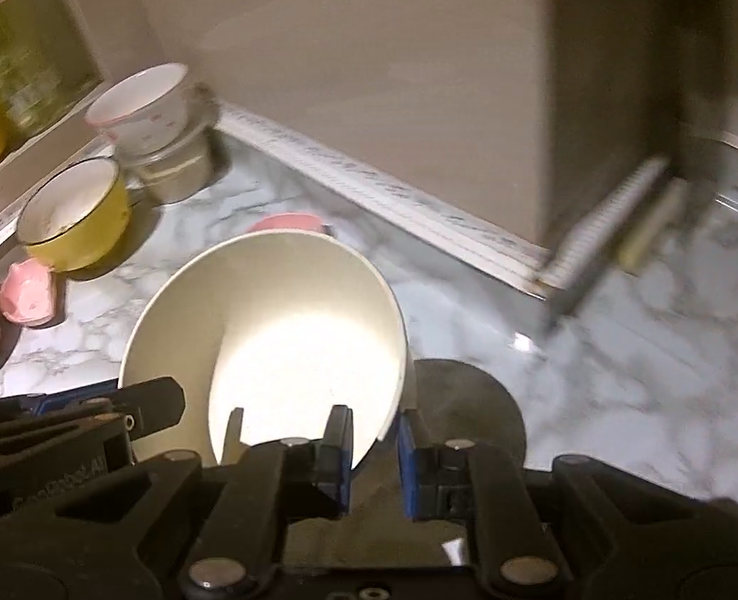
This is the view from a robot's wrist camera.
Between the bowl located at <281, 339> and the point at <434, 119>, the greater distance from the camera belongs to the point at <434, 119>.
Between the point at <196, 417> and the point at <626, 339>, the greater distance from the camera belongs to the point at <626, 339>.
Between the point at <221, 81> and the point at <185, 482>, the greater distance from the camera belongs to the point at <221, 81>.
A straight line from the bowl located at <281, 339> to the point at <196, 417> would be 1.8 inches long.
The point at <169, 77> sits 19.6 inches from the camera.
